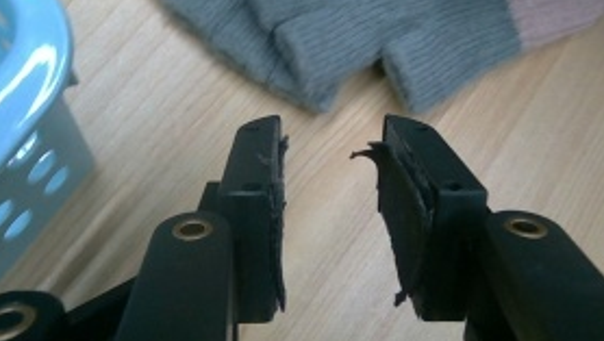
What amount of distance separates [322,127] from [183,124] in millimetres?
50

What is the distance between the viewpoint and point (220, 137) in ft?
0.542

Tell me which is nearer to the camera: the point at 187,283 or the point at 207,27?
the point at 187,283

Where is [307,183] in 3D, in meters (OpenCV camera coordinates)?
(0.002, 0.005, 0.168)

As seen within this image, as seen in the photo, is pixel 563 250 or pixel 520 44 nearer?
pixel 563 250

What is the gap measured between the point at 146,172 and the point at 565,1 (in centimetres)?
19.3

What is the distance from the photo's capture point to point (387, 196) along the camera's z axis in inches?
4.07

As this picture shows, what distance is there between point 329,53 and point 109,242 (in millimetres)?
97

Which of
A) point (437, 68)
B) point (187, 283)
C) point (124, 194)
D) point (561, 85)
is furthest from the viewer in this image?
point (561, 85)

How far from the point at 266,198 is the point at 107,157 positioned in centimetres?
9.6

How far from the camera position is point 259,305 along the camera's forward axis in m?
0.085

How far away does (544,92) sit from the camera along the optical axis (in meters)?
0.201

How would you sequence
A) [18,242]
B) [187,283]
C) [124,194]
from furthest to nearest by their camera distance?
[124,194], [18,242], [187,283]

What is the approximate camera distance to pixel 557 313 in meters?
0.058

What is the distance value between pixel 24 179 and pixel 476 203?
0.100 metres

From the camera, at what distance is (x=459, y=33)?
18.3 centimetres

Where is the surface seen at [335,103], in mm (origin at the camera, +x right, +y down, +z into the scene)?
(13, -25, 178)

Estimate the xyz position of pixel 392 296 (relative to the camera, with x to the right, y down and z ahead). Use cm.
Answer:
(3.1, 4.4, 16.3)

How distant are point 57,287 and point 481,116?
0.540 feet

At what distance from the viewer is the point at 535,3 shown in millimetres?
200

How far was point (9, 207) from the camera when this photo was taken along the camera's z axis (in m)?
0.112

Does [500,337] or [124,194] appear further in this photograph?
[124,194]

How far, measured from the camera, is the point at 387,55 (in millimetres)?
173
